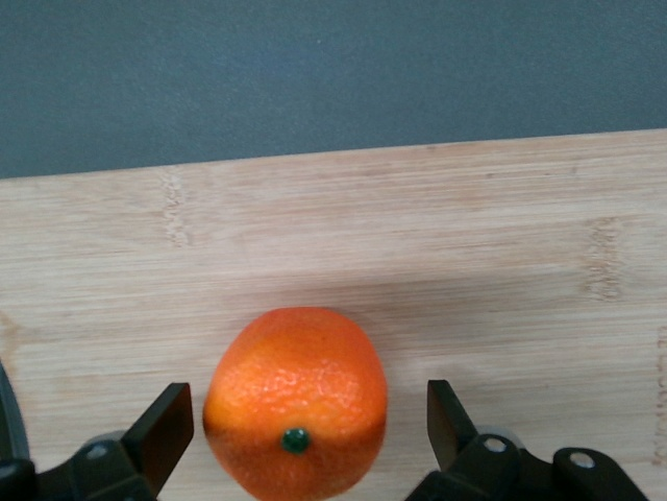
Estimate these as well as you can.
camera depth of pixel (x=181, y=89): 18 cm.
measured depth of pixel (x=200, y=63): 18 cm.
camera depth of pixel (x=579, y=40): 17 cm.
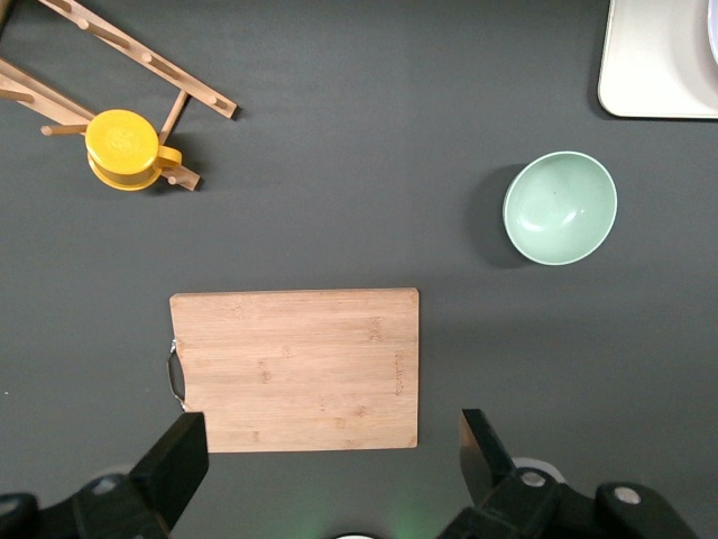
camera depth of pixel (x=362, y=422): 62 cm.
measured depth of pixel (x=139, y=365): 61 cm.
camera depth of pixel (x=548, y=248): 55 cm.
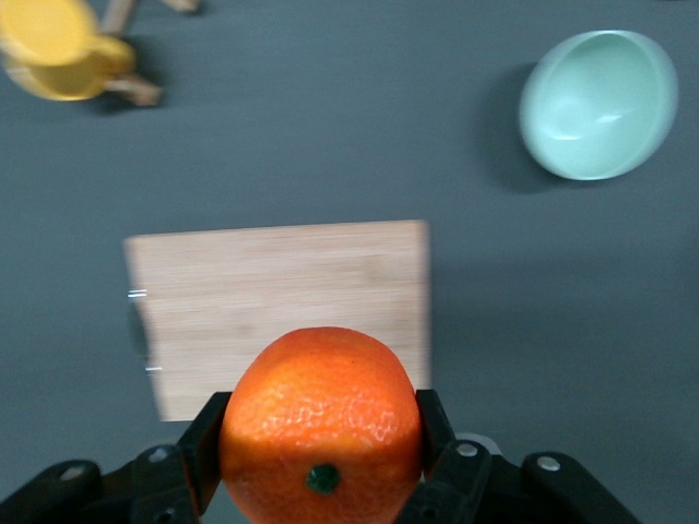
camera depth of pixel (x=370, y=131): 46 cm.
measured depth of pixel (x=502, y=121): 45 cm.
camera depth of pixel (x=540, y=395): 54 cm.
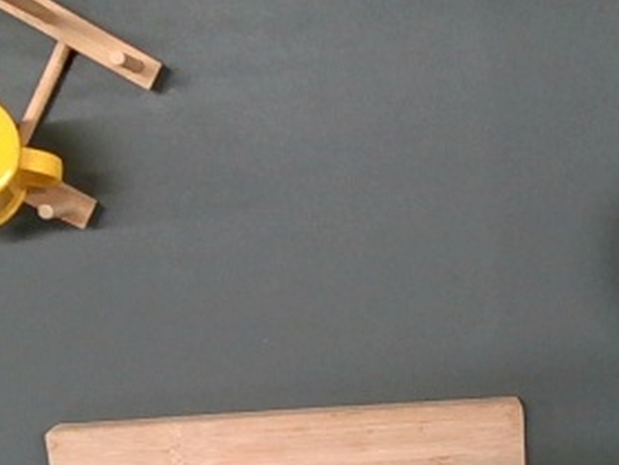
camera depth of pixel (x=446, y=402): 57 cm.
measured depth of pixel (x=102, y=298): 59 cm.
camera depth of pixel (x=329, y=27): 57 cm.
